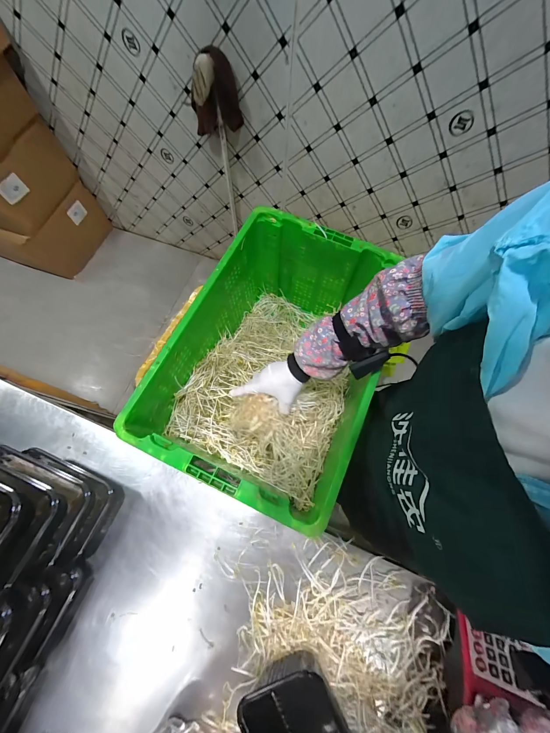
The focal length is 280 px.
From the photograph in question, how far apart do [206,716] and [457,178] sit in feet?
4.716

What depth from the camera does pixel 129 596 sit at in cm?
46.8

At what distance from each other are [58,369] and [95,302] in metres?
0.412

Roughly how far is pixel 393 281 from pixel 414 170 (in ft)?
2.863

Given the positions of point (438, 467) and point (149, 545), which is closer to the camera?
point (438, 467)

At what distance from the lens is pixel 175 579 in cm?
47.3

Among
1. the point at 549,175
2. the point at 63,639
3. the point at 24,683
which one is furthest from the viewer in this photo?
the point at 549,175

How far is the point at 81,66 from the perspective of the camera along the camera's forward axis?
0.931 m

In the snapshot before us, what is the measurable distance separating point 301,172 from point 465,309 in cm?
105.4

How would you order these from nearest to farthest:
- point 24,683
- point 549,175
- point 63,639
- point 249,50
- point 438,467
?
point 438,467 → point 24,683 → point 63,639 → point 249,50 → point 549,175

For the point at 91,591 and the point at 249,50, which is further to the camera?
the point at 249,50

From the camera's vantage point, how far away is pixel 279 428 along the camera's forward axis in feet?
1.852

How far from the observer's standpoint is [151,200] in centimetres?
142.0

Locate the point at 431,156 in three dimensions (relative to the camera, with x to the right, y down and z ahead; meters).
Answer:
(0.508, -0.682, 0.903)

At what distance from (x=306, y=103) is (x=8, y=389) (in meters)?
1.121

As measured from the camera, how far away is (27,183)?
118.7 centimetres

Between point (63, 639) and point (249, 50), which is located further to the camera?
point (249, 50)

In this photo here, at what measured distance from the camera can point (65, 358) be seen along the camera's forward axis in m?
1.442

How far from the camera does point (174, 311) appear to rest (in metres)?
1.544

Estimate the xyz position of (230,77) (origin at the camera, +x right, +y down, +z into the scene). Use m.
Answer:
(-0.130, -0.836, 0.806)

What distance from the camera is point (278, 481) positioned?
55.6 cm

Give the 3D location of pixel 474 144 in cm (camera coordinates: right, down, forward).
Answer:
(60.0, -66.8, 83.7)

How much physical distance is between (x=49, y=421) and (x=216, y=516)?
15.25 inches
